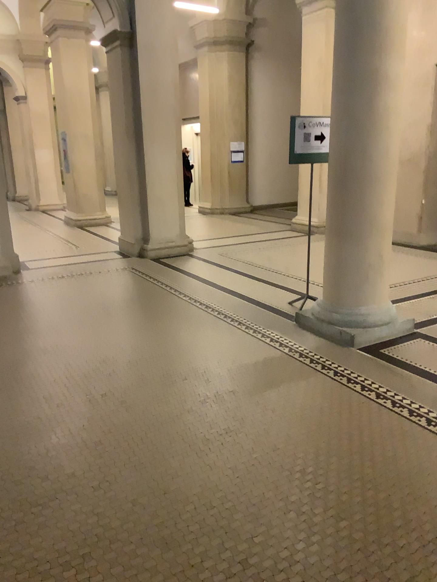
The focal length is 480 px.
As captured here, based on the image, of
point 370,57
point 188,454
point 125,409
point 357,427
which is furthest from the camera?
point 370,57

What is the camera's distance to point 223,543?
193 cm

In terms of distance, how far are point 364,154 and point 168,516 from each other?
2.87 meters

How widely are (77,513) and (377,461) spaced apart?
146cm

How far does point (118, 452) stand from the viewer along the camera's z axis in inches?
100

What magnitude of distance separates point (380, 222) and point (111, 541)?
9.70ft

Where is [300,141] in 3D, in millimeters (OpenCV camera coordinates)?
(739, -1282, 4309)

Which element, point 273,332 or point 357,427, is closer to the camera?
point 357,427

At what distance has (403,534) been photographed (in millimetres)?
1970

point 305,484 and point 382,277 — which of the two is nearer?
point 305,484

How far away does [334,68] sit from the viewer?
3.69 meters

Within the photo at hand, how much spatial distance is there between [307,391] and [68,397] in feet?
5.11

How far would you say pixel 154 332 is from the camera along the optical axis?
419 centimetres

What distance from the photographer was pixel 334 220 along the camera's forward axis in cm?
403

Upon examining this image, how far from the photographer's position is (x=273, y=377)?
133 inches

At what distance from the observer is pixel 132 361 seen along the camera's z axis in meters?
3.65

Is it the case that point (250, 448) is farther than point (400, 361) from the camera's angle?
No

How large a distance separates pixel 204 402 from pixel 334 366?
1.04 metres

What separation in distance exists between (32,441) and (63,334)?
1.61 meters

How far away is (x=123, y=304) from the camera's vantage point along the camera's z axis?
4848 mm

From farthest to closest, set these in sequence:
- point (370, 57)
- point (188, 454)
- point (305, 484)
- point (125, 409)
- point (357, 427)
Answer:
point (370, 57) > point (125, 409) > point (357, 427) > point (188, 454) > point (305, 484)

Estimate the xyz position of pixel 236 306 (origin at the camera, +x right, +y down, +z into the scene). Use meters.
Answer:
(0.19, 0.22, 4.73)

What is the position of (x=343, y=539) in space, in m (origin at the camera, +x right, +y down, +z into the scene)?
(0.51, 1.03, 1.95)
